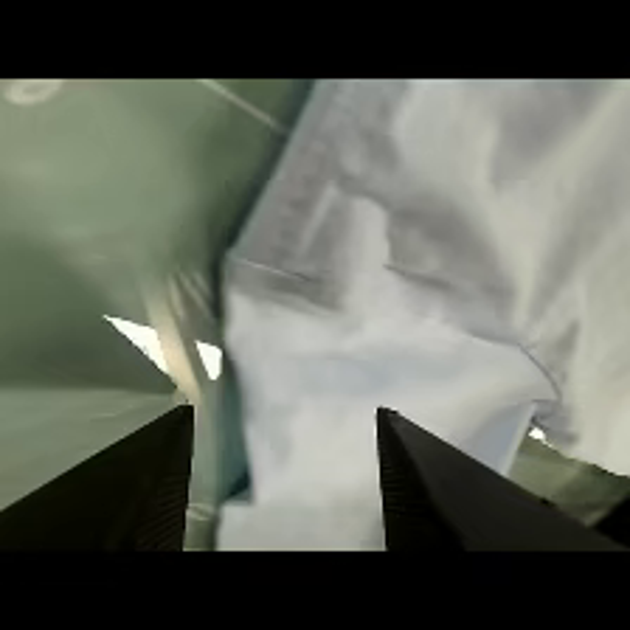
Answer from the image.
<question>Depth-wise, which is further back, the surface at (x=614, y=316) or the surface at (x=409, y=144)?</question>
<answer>The surface at (x=614, y=316).</answer>
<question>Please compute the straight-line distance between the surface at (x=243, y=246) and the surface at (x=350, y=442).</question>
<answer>112 mm.</answer>
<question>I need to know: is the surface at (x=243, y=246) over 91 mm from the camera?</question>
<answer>Yes.</answer>
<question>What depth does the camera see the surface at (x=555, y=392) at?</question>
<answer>329 mm.</answer>
